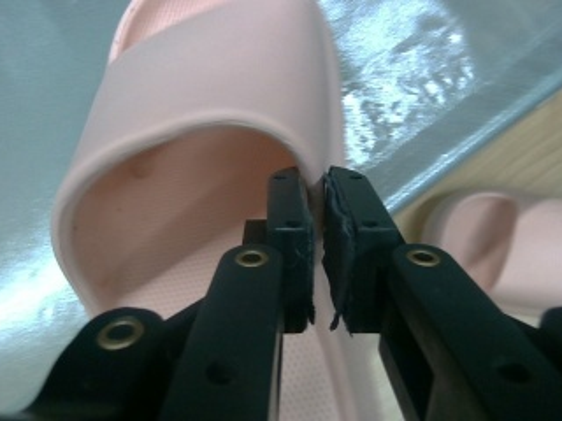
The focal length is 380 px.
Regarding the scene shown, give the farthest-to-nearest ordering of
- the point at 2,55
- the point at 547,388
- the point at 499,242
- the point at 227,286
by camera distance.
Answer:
the point at 2,55, the point at 499,242, the point at 227,286, the point at 547,388

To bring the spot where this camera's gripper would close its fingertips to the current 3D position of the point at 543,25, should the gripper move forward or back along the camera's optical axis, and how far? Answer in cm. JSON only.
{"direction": "forward", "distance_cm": 7.0}

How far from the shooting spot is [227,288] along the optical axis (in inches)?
2.74

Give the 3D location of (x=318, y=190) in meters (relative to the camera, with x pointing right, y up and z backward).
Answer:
(0.012, 0.006, -0.119)

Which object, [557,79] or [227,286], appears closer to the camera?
[227,286]

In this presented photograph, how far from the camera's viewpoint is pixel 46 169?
1.169 ft

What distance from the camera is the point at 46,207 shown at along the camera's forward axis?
35.3cm

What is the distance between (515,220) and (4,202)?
1.459 feet

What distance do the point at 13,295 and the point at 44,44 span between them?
23.8 centimetres

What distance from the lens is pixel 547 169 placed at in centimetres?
35.3

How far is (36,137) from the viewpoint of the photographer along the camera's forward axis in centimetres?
36.0

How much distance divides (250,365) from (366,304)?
4.1 centimetres

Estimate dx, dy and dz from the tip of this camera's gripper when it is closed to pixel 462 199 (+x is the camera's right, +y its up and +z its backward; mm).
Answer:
(161, 6, -240)

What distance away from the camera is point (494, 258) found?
306 mm

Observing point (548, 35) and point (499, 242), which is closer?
point (548, 35)

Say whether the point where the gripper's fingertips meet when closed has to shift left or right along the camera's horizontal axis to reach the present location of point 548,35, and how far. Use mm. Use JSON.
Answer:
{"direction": "right", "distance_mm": 119}

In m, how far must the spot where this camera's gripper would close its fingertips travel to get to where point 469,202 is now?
0.289

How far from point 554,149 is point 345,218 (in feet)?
1.201

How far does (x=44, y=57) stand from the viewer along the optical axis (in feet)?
1.208

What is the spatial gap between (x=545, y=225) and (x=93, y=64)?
16.33 inches

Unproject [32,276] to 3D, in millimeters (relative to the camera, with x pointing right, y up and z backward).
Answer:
(-224, -59, -346)

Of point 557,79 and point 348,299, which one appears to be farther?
point 557,79

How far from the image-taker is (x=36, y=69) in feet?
1.205

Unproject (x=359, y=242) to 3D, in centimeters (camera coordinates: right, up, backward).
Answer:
(1.7, -0.7, -8.3)

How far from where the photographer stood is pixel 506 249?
0.953 feet

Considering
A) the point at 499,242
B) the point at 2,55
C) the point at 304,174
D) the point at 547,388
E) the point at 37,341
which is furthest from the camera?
the point at 2,55

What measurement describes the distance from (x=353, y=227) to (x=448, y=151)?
0.337ft
